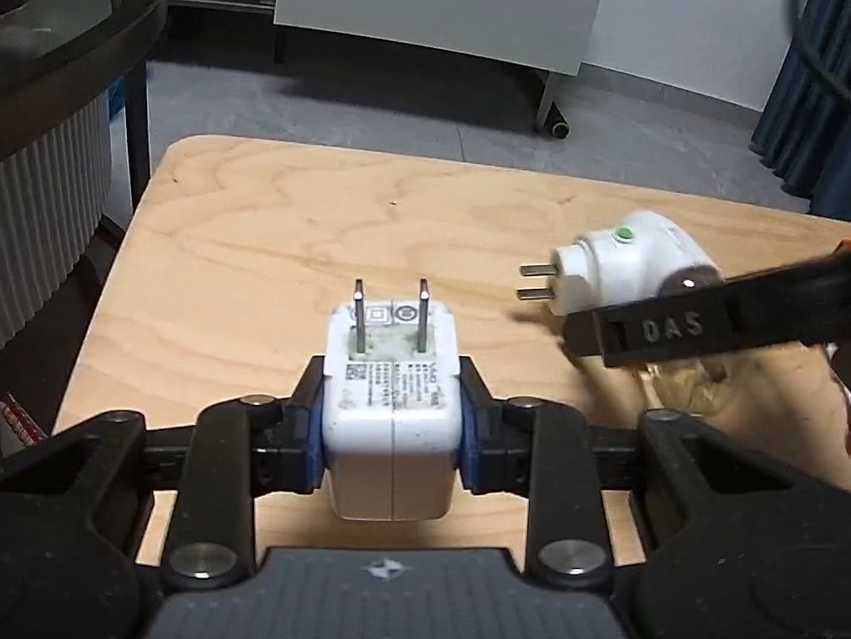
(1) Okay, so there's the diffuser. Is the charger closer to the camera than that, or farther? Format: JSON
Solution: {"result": "closer"}
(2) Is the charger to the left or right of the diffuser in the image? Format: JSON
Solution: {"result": "left"}
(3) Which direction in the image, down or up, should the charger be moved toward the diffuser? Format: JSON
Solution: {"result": "up"}
